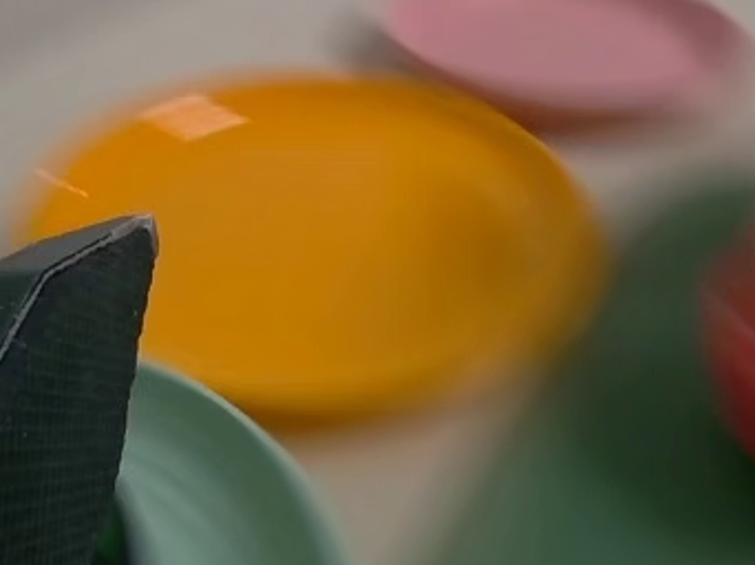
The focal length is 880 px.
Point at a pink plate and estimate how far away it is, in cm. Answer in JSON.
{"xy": [647, 58], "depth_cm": 46.3}
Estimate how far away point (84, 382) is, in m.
0.08
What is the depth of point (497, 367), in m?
0.26
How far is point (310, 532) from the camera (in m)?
0.19
